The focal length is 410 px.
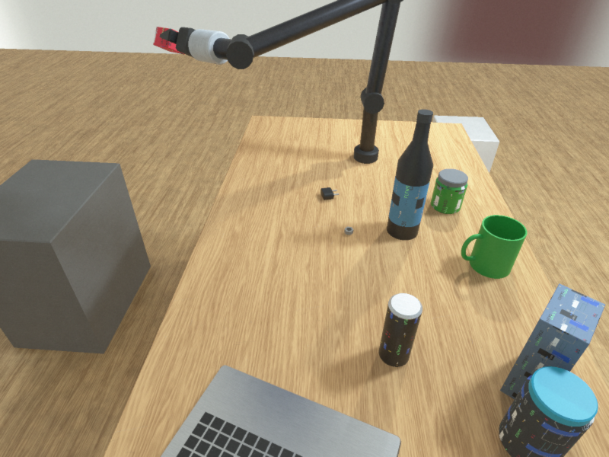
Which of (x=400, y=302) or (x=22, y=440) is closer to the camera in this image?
(x=400, y=302)

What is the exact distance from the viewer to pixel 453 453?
595 mm

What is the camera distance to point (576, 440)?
52.4 cm

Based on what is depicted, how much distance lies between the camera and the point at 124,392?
151.5cm

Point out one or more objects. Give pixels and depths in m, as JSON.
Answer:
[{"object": "bottle", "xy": [412, 182], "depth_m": 0.879}, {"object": "can", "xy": [400, 329], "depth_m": 0.641}, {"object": "mug", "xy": [494, 249], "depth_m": 0.837}, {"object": "jar", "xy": [548, 414], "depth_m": 0.510}]

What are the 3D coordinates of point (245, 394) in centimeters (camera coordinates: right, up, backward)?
(-9.4, -26.3, -65.2)

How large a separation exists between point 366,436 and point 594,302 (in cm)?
38.0

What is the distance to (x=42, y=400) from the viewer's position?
58.61 inches

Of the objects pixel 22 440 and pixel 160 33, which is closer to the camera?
pixel 160 33

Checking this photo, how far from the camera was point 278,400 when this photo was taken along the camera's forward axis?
64.4 cm

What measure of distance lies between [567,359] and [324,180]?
0.762 metres

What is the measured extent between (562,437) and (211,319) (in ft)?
1.890

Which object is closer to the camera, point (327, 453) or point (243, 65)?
point (327, 453)

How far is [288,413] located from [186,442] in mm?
151

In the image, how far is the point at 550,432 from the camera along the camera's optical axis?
1.695ft

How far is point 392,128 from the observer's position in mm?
1474

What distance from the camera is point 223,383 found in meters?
0.666

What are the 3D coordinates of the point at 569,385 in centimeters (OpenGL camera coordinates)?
(34.1, -20.3, -53.0)
